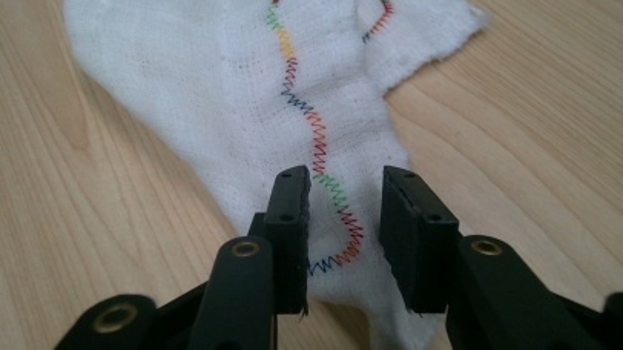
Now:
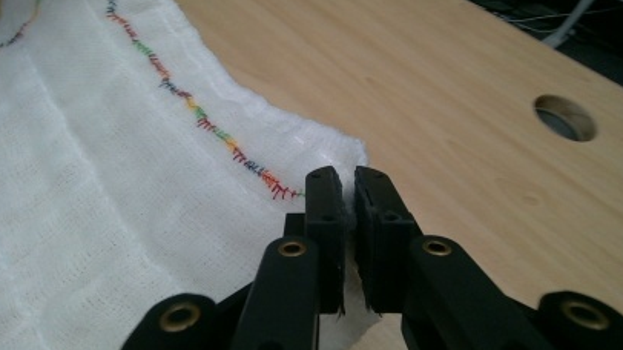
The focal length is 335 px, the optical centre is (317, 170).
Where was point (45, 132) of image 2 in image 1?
out of view
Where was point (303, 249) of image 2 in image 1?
on the gripper
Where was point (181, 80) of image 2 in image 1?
out of view
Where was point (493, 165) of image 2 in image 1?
out of view
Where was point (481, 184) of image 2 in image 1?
out of view
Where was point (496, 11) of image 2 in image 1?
out of view
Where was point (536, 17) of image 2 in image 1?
out of view
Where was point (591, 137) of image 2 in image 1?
out of view
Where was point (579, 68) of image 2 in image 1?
out of view
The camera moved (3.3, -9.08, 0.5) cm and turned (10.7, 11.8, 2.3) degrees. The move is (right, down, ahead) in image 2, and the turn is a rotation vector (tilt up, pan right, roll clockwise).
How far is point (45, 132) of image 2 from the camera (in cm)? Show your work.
In image 1: out of view, so can't triangulate
Estimated depth: about 18.1 cm
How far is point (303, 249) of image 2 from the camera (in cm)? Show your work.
In image 1: it moves with the camera, so can't triangulate
Estimated depth: about 6.9 cm
